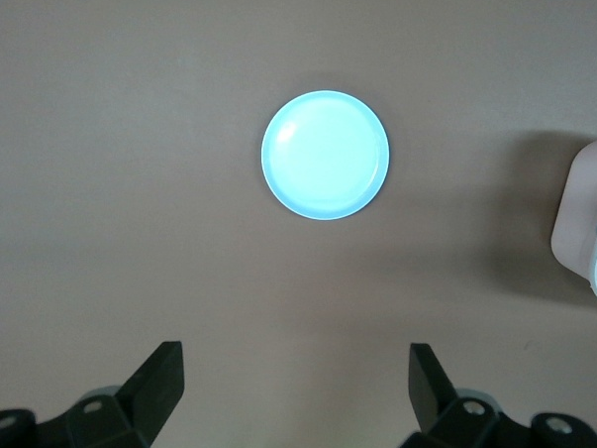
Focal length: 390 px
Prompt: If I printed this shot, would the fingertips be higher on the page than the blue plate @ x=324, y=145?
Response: No.

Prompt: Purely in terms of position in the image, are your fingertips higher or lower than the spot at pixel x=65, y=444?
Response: Higher.

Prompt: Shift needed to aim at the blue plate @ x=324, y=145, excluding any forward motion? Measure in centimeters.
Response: Right 1.6 centimetres, then up 13.6 centimetres.

